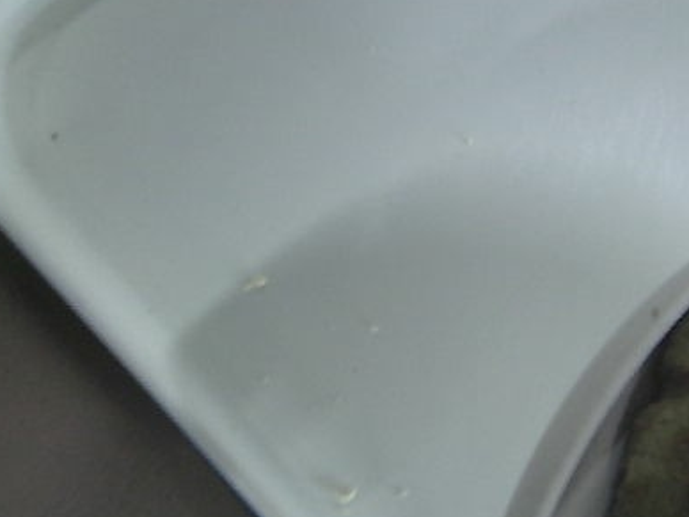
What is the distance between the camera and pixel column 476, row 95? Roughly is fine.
0.20 metres
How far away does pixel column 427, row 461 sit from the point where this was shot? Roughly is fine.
0.20 metres
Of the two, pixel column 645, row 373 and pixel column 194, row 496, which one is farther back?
Pixel column 194, row 496
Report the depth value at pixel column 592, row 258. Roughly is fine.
0.22 metres
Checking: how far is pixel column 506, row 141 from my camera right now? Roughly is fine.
0.21 metres
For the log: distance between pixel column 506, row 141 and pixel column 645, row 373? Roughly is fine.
0.08 metres
